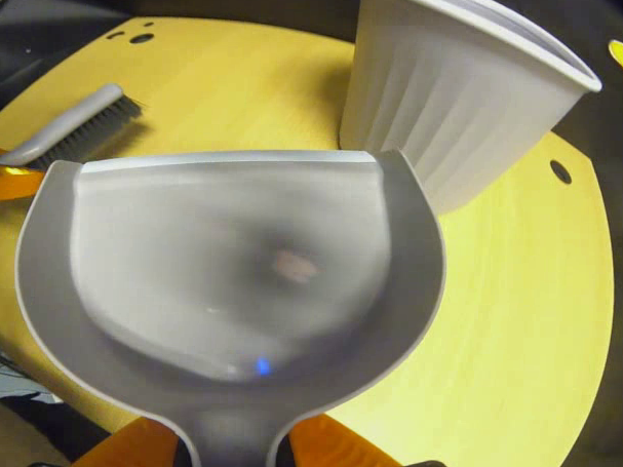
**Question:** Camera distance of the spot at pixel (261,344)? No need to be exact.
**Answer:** 0.14 meters

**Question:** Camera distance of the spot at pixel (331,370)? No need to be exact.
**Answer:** 0.13 meters

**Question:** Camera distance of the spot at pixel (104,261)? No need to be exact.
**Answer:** 0.14 meters

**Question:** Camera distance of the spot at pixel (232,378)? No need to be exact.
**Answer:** 0.13 meters

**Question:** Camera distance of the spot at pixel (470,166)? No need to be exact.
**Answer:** 0.26 meters

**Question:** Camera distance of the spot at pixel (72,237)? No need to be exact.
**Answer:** 0.14 meters

